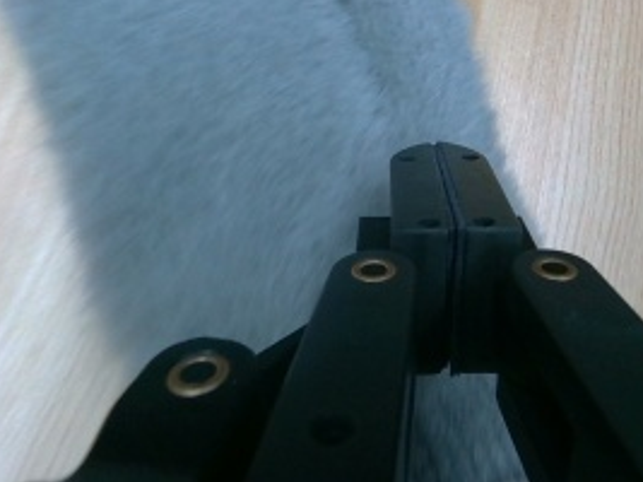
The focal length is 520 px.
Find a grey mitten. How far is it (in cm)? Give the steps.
Position in the image: (244, 71)
Endpoints: (56, 150), (467, 30)
Apparent size = sqrt((467 - 56)^2 + (150 - 30)^2) = 428 px
Physical size ≈ 11.5 cm
Depth = focal length * physical size / apparent size = 520 * 11.5 / 428 = 14.0 cm
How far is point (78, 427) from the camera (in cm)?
11.2
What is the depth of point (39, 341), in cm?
11.6
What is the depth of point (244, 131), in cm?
13.7
